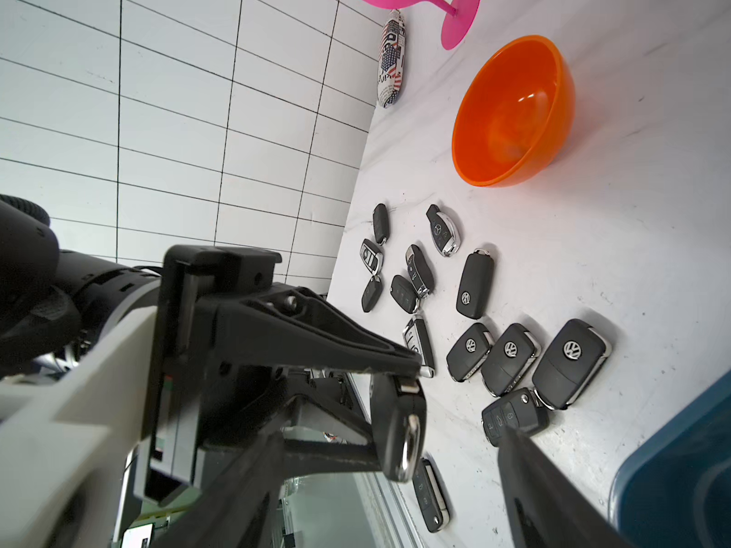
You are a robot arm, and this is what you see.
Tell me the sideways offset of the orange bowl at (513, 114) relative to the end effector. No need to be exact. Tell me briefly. Roughly 0.12 m to the right.
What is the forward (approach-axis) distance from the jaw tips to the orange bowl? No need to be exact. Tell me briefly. Around 0.27 m forward.
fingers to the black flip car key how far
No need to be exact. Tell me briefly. roughly 0.02 m
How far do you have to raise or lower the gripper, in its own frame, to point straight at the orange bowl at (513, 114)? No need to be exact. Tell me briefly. Shift 0.08 m up.
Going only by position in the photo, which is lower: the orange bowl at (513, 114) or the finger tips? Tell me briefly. The finger tips are lower in the photo.
